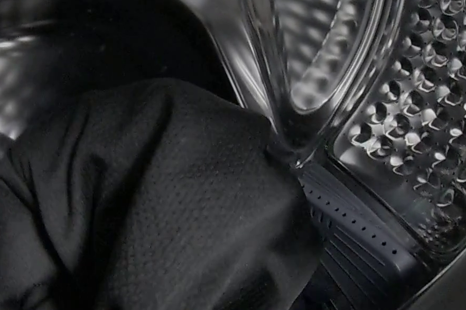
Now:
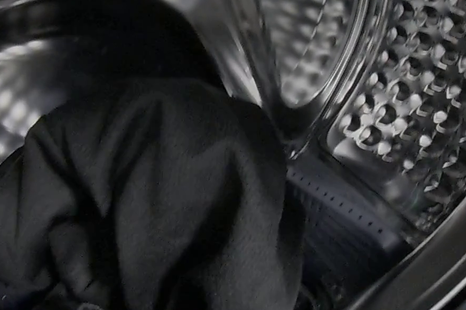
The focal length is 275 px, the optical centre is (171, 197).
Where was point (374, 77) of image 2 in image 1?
[386, 86]
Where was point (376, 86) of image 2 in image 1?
[388, 95]
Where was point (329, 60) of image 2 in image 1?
[339, 65]
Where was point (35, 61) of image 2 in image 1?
[26, 57]
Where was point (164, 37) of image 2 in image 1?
[169, 34]
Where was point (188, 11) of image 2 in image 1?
[197, 7]
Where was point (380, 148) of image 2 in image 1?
[392, 161]
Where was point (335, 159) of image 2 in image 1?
[343, 169]
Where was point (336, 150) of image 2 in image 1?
[344, 159]
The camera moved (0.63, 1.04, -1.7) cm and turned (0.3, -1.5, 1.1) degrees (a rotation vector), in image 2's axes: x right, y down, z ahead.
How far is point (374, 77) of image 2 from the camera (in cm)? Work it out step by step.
Match in image 1: (386, 86)
Lens distortion: too large to triangulate
Estimated depth ≈ 22.5 cm
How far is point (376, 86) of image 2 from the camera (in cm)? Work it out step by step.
Match in image 1: (388, 95)
Lens distortion: too large to triangulate
Estimated depth ≈ 22.4 cm
